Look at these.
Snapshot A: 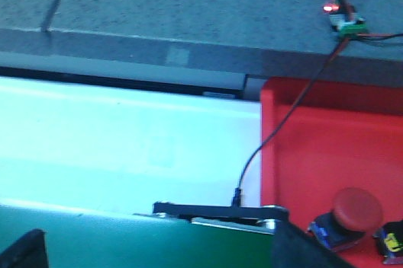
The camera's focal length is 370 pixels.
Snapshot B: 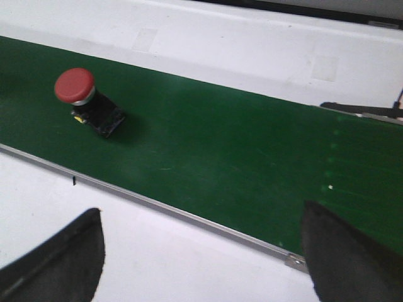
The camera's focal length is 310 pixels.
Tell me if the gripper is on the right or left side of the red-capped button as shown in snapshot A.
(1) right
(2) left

(2) left

